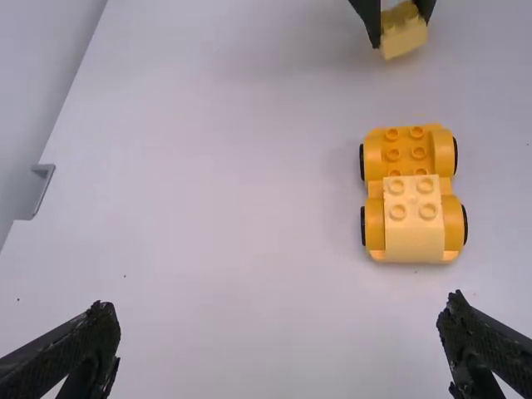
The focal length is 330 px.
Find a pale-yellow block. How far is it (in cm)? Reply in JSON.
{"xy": [414, 228], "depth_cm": 18.4}
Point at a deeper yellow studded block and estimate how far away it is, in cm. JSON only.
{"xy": [403, 25], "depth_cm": 24.2}
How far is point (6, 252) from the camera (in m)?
0.33
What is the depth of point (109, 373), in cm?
9.0
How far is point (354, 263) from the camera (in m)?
0.22
